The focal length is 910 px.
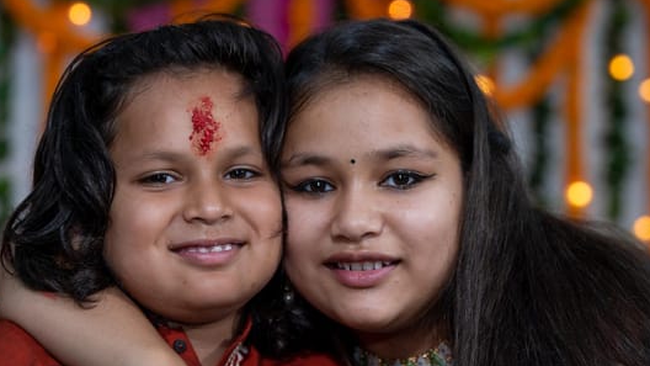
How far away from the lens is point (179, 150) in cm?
151

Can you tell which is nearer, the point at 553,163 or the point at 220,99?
the point at 220,99

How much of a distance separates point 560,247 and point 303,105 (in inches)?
22.5

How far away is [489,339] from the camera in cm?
161

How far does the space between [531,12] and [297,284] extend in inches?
89.4

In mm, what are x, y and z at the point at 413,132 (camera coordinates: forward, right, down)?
(1629, 158, -90)

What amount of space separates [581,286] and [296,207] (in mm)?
541

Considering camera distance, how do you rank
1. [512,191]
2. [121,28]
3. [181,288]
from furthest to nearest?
[121,28], [512,191], [181,288]

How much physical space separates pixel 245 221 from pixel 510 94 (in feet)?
7.48

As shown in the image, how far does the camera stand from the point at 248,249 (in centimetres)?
156

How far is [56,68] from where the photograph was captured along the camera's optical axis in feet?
11.7

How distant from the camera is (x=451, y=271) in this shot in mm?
1672

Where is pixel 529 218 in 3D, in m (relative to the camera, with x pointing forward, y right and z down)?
(1.80, 0.41, 0.07)

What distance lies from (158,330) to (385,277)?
1.36 ft

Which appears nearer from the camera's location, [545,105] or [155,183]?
[155,183]

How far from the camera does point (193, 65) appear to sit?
5.31 feet

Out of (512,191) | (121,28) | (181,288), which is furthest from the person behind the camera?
(121,28)

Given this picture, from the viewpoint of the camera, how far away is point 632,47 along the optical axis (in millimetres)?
3746

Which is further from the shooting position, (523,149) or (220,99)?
(523,149)

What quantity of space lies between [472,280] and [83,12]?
7.79 ft

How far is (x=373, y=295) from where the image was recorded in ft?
5.30

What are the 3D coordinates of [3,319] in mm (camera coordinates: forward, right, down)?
(1550, -554, 235)

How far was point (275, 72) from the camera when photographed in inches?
67.0
